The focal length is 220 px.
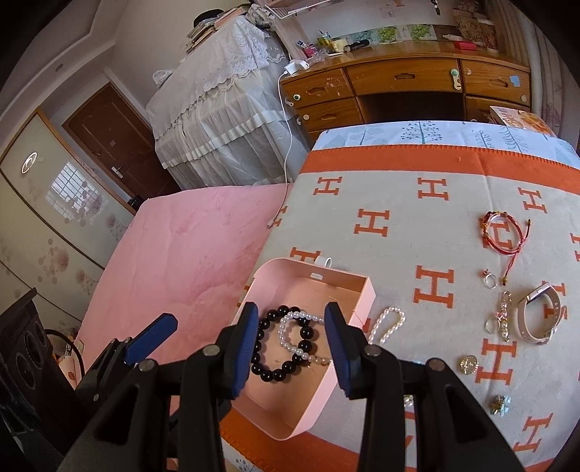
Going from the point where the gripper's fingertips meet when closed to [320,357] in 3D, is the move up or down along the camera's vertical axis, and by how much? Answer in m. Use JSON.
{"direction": "down", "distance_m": 0.075}

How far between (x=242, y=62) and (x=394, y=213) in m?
1.183

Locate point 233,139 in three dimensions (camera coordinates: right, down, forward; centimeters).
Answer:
(-35.5, -68.4, 122.5)

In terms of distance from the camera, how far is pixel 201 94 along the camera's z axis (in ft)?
3.556

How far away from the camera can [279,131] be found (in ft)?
3.542

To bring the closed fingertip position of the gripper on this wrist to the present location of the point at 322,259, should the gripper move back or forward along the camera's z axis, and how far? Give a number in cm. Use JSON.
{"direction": "forward", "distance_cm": 12.6}

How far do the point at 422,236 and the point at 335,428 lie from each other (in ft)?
0.779

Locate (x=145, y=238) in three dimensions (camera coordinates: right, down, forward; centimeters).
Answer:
(-82.2, -6.8, 106.1)

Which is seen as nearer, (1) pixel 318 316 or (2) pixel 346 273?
(2) pixel 346 273

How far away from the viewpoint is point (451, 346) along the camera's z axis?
159 mm

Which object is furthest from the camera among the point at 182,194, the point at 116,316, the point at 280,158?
the point at 280,158

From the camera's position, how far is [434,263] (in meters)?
0.212

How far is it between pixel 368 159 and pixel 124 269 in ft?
4.346

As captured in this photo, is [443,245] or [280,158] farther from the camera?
[280,158]

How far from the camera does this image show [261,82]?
922 millimetres

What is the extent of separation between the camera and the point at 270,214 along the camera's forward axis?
0.604m

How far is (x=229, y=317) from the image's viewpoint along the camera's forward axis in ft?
1.573

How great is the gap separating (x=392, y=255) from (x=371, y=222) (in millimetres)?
60

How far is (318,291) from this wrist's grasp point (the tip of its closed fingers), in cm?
14.1

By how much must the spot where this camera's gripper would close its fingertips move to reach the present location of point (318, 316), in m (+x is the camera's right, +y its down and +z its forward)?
(0.031, 0.039, 0.117)

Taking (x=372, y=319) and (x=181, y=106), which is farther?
(x=181, y=106)

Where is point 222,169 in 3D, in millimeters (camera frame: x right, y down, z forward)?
(-503, -594, 1492)

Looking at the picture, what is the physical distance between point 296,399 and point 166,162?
2.244m

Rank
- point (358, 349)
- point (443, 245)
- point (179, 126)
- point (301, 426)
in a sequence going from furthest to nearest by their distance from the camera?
point (179, 126) > point (443, 245) > point (301, 426) > point (358, 349)

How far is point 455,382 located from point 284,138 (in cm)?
125.3

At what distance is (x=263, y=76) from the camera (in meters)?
0.916

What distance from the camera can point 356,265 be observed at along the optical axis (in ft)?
0.857
